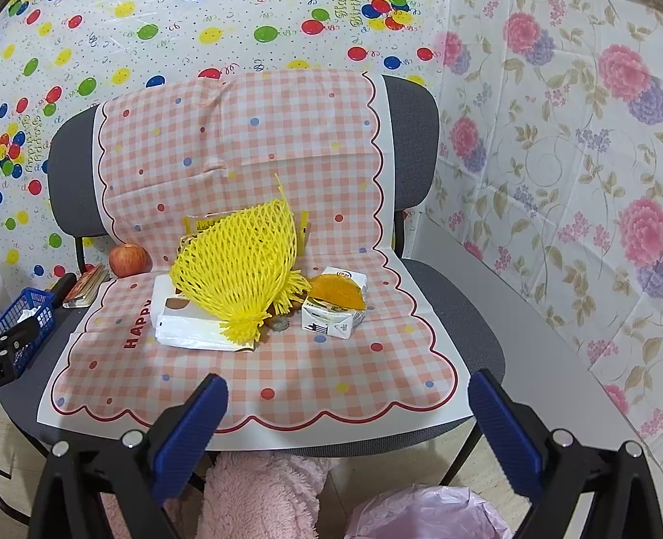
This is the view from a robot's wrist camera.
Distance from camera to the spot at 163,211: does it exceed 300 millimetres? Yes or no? Yes.
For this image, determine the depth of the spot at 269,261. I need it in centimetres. I'd estimate 35.4 centimetres.
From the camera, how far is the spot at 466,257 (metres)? Estimated at 0.729 metres.
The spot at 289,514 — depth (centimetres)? I'd estimate 23.7 centimetres.
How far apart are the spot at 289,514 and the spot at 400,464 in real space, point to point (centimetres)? Around 51.1 centimetres, point to point.
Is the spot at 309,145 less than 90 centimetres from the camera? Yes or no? Yes.
